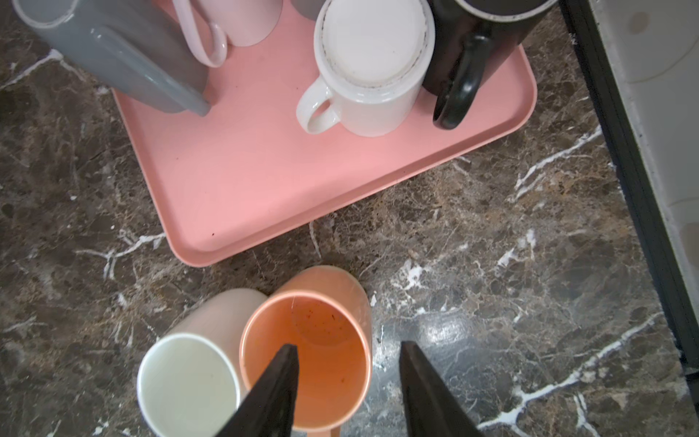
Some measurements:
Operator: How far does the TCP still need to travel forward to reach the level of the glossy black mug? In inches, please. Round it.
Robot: 4
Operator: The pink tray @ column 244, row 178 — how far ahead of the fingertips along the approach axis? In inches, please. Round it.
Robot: 7
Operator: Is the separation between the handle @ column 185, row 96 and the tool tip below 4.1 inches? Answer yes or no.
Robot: no
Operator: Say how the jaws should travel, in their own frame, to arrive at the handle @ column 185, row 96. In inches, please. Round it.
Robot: 5 to the left / 3 up / 7 forward
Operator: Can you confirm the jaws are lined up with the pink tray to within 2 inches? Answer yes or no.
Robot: no
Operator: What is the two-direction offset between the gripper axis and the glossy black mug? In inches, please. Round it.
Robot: 3 to the right / 5 up
